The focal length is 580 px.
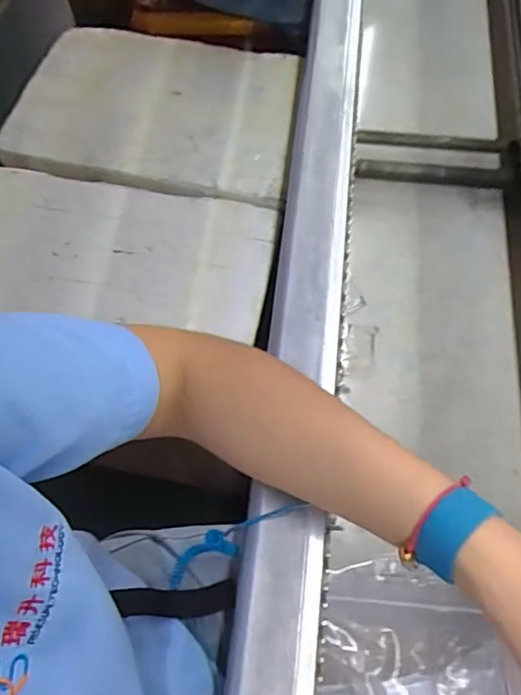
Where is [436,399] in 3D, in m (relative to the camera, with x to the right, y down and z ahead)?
(0.156, 0.046, 0.509)

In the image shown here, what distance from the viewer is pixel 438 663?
390mm

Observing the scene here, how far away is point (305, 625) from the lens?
12.94 inches

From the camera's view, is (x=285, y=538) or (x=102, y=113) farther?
(x=102, y=113)

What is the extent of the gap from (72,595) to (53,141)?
72.8cm

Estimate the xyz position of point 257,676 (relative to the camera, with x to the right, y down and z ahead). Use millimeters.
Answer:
(-2, 182, 317)

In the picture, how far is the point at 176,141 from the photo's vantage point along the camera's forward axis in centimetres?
84.2

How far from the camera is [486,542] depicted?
0.25 metres

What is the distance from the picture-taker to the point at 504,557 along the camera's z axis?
0.823 ft

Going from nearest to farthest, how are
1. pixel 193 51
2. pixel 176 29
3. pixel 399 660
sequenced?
pixel 399 660 → pixel 193 51 → pixel 176 29

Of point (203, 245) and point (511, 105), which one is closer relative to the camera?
point (511, 105)

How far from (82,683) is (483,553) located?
0.20 m

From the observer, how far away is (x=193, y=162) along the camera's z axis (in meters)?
0.83

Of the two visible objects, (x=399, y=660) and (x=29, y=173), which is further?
(x=29, y=173)

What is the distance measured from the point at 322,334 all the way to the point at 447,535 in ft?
0.60

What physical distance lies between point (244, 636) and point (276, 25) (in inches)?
39.74

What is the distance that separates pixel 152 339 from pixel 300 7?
85.5cm

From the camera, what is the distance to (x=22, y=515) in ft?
0.80

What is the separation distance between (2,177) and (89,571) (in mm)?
680

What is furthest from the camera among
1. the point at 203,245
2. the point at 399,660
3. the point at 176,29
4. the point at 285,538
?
the point at 176,29

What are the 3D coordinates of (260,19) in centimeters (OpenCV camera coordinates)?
(0.0, -58.0, 102.5)

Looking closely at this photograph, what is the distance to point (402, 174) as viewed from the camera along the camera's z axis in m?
0.60

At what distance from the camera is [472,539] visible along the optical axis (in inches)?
10.06
